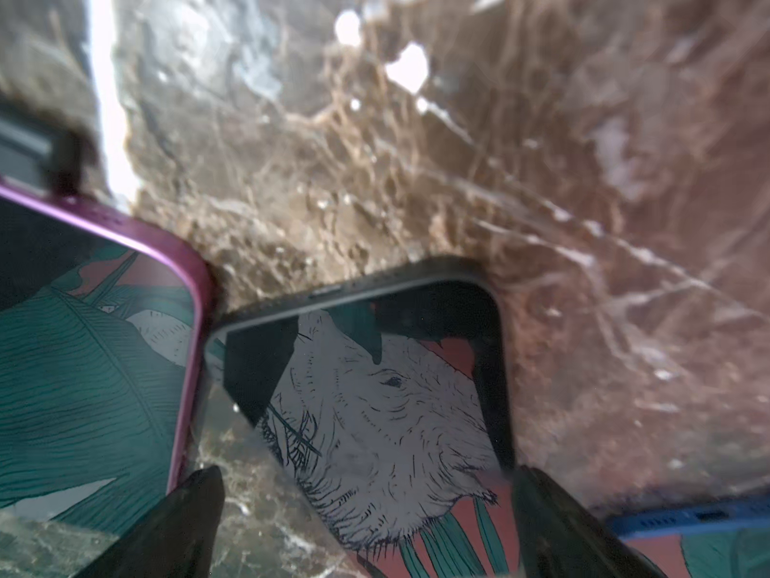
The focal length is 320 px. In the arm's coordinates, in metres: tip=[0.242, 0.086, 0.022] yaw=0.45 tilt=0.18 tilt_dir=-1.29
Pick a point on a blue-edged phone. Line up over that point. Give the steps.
Blue-edged phone: at (705, 520)
Where the gripper would land: (366, 434)
Offset right in the image ≈ 0.119 m
Offset up in the image ≈ -0.027 m
Image right, in the arm's axes = (cos(yaw), sin(yaw)) = (cos(0.45), sin(0.45)) = (0.900, 0.435)
Image up, in the arm's axes = (-sin(yaw), cos(yaw)) = (-0.435, 0.900)
Move = offset right × image right + offset up × image up = 0.119 × (0.900, 0.435) + (-0.027) × (-0.435, 0.900) = (0.119, 0.027) m
Target = tip + move = (0.242, 0.086) + (0.119, 0.027) = (0.361, 0.113) m
Length of the move = √(0.119² + 0.027²) = 0.122 m
Lined up to begin with (within 0.02 m)? 0.122 ≥ 0.02, so no
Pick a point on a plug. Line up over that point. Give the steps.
Plug: at (14, 135)
Where the gripper would land: (366, 434)
Offset right in the image ≈ -0.062 m
Offset up in the image ≈ 0.085 m
Image right, in the arm's axes = (cos(yaw), sin(yaw)) = (cos(0.45), sin(0.45)) = (0.900, 0.435)
Image up, in the arm's axes = (-sin(yaw), cos(yaw)) = (-0.435, 0.900)
Move = offset right × image right + offset up × image up = -0.062 × (0.900, 0.435) + 0.085 × (-0.435, 0.900) = (-0.093, 0.050) m
Target = tip + move = (0.242, 0.086) + (-0.093, 0.050) = (0.149, 0.136) m
Length of the move = √((-0.093)² + 0.050²) = 0.106 m
Lined up to begin with (within 0.02 m)? 0.106 ≥ 0.02, so no
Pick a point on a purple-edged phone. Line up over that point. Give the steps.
Purple-edged phone: at (30, 350)
Where the gripper would land: (366, 434)
Offset right in the image ≈ -0.091 m
Offset up in the image ≈ 0.035 m
Image right, in the arm's axes = (cos(yaw), sin(yaw)) = (cos(0.45), sin(0.45)) = (0.900, 0.435)
Image up, in the arm's axes = (-sin(yaw), cos(yaw)) = (-0.435, 0.900)
Move = offset right × image right + offset up × image up = -0.091 × (0.900, 0.435) + 0.035 × (-0.435, 0.900) = (-0.097, -0.008) m
Target = tip + move = (0.242, 0.086) + (-0.097, -0.008) = (0.145, 0.078) m
Length of the move = √((-0.097)² + (-0.008)²) = 0.097 m
Lined up to begin with (within 0.02 m)? 0.097 ≥ 0.02, so no
